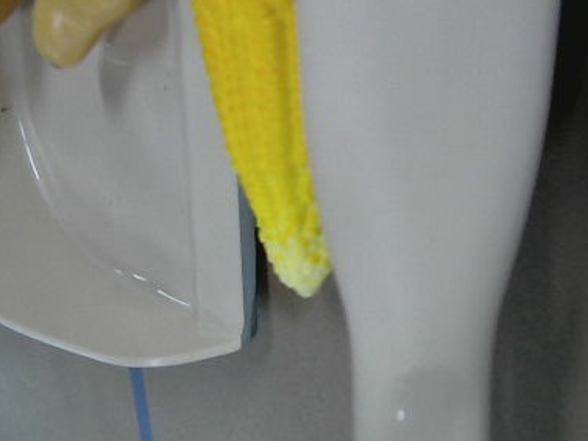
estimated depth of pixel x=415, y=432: 10.3 cm
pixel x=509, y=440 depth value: 17.5 cm
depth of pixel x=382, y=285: 10.1 cm
